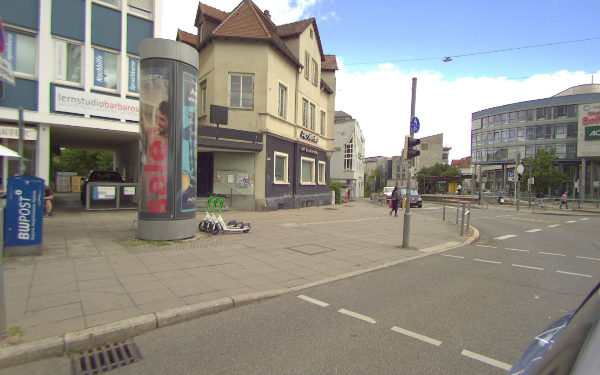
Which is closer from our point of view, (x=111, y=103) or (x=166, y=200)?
(x=166, y=200)

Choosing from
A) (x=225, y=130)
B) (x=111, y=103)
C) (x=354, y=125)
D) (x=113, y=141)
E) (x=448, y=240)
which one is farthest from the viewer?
(x=354, y=125)

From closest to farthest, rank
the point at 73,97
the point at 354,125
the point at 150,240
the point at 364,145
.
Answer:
the point at 150,240 < the point at 73,97 < the point at 354,125 < the point at 364,145

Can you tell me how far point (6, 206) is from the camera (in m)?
5.55

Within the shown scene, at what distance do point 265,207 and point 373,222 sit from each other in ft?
19.8

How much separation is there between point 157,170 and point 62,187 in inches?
850

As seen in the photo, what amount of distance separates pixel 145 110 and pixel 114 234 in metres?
3.28

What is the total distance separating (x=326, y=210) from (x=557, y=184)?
6083 centimetres

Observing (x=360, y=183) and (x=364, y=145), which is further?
(x=364, y=145)

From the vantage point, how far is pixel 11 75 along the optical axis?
10.2 feet

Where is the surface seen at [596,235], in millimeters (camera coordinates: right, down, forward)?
(10429, 1709, 10756)

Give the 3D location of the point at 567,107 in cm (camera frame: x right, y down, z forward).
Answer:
(4810, -1307, 5488)

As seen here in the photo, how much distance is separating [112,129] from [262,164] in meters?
7.06

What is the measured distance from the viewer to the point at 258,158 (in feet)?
53.9

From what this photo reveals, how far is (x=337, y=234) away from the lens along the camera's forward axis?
947cm

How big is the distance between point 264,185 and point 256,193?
56 cm

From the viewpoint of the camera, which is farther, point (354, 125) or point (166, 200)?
point (354, 125)

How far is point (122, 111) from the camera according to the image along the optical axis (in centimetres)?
1214

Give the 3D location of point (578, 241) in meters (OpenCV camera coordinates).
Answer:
(8.34, 1.64, 9.15)

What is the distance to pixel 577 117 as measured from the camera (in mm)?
54088

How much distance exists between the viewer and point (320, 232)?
32.0 ft

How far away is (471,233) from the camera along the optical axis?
9.55 meters

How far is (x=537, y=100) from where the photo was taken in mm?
58033
